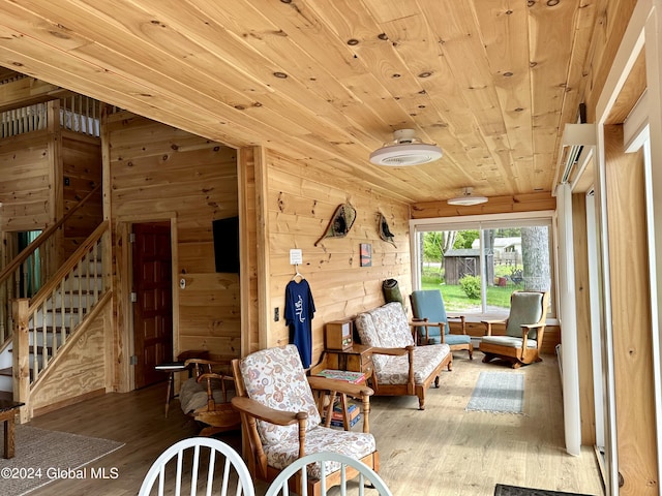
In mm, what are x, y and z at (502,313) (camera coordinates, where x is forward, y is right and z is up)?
(7074, 2701, -1036)

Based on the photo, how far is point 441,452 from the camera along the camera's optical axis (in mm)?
3338

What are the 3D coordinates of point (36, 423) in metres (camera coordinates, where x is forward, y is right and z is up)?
(4.14, -2.72, -1.62)

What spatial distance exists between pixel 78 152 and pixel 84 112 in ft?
2.48

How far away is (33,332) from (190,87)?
4.05 metres

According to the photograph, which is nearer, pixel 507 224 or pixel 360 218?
pixel 360 218

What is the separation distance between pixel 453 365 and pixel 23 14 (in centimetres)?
579

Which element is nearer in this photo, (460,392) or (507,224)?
(460,392)

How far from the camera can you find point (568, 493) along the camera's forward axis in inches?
104

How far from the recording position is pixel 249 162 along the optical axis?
3.37 metres

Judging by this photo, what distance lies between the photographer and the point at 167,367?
13.2ft

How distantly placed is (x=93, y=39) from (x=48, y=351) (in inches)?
173

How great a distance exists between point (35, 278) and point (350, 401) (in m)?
5.49

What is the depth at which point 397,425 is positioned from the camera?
3.92 metres

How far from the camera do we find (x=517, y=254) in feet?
22.8

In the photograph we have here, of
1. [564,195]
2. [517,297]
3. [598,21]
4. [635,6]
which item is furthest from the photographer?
[517,297]

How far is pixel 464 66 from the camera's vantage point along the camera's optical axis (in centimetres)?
197

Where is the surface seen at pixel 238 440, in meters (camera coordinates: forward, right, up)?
(3.64, -0.75, -1.57)

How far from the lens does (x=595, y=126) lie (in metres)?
1.68

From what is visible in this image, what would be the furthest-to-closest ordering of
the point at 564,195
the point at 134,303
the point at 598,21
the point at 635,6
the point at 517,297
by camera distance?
the point at 517,297
the point at 134,303
the point at 564,195
the point at 598,21
the point at 635,6

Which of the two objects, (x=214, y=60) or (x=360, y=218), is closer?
(x=214, y=60)

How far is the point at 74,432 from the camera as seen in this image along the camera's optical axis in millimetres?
3867

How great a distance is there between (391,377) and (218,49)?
11.5ft
